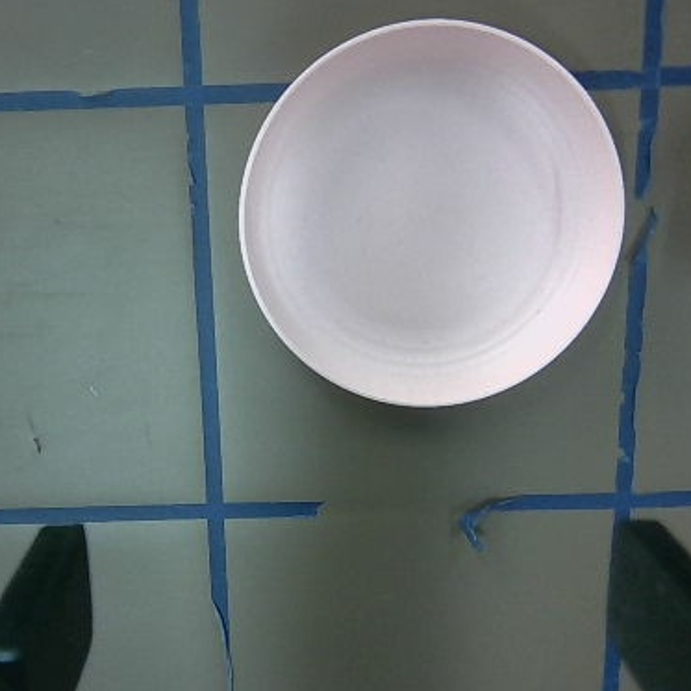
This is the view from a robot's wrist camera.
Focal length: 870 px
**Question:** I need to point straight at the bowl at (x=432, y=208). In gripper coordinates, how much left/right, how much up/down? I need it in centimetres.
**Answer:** 6.0 centimetres to the right, 4.1 centimetres up

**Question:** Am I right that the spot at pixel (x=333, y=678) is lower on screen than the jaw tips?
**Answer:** yes

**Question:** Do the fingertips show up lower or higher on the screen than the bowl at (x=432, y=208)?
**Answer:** lower

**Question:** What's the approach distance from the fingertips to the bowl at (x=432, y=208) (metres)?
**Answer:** about 0.322 metres

